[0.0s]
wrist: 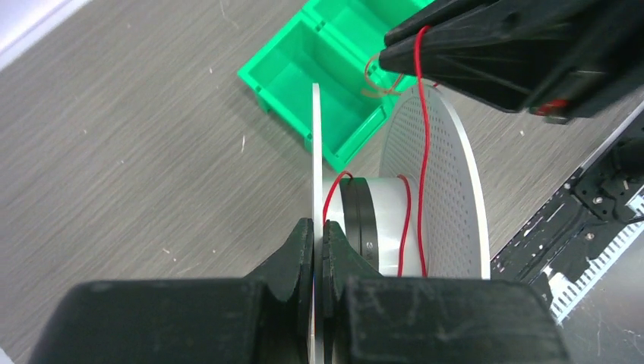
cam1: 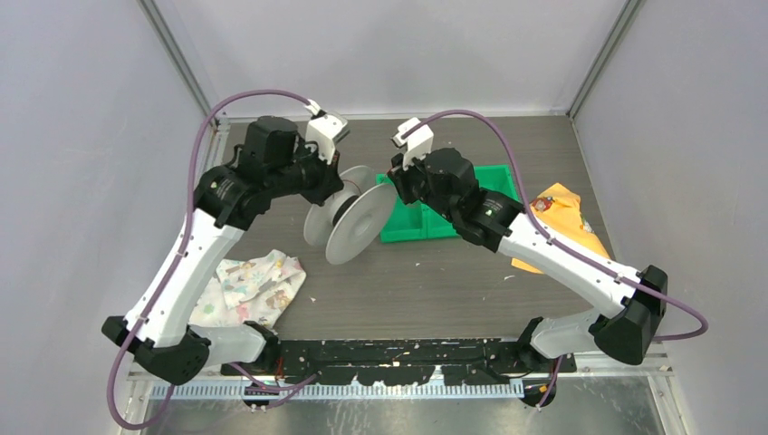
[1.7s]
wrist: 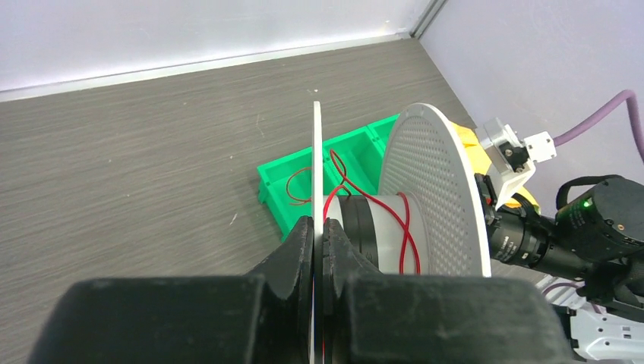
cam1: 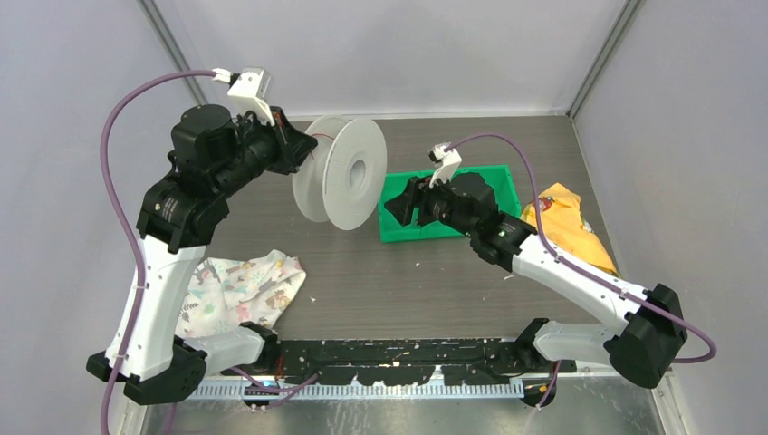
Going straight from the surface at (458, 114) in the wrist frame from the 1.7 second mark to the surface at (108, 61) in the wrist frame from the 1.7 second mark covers 80.0 cm.
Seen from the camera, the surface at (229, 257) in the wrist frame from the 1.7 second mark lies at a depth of 54.9 cm.
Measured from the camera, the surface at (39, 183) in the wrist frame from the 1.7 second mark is 51.0 cm away.
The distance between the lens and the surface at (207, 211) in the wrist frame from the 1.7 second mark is 56.9 cm.
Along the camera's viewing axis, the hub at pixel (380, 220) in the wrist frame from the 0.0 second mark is 18.1 cm out.
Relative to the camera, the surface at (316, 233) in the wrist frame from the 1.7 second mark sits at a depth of 11.8 cm.
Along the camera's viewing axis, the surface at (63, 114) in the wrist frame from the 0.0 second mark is 47.5 cm out.
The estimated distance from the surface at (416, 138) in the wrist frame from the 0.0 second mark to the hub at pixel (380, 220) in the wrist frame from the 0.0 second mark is 5.1 cm.
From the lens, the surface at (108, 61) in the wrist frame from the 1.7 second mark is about 60.0 cm away.
